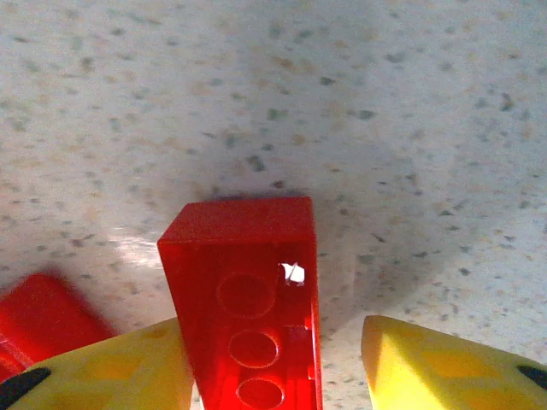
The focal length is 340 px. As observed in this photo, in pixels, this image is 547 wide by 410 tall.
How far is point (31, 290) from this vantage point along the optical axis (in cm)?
9.1

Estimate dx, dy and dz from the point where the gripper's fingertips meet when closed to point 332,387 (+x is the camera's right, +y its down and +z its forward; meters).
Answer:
(0.018, 0.027, 0.022)

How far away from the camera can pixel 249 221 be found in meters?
0.070

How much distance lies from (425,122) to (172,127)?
0.194ft

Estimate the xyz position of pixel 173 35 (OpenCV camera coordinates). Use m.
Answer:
(-0.022, -0.037, 0.072)

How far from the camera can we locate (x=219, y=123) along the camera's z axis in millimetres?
79

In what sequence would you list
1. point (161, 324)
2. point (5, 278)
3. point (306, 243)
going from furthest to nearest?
point (5, 278) > point (161, 324) > point (306, 243)

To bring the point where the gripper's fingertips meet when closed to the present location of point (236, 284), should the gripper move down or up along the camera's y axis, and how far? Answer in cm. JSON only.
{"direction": "up", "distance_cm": 1.9}

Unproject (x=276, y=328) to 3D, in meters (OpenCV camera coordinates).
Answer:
(0.000, 0.026, 0.072)

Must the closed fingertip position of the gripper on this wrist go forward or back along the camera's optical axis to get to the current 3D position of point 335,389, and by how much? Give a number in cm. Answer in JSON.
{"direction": "forward", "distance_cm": 2.3}

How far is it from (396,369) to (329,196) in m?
0.042

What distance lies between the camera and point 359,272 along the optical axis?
0.310 feet

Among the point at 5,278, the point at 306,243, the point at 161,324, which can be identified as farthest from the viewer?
the point at 5,278

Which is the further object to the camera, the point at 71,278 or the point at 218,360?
the point at 71,278

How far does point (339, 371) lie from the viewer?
0.366 ft

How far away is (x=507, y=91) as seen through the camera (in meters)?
0.072

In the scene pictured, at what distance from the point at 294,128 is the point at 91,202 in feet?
0.192

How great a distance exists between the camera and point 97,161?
0.085 metres

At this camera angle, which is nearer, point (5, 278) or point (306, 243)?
point (306, 243)

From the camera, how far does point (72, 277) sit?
10.2 centimetres

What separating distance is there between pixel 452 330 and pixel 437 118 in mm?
66

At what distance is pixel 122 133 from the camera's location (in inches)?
3.23

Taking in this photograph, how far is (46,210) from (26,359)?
0.039m

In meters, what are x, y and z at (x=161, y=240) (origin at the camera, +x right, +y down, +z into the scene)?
(-0.022, 0.006, 0.067)

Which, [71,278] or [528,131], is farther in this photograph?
[71,278]

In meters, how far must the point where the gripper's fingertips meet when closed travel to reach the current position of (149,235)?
0.046
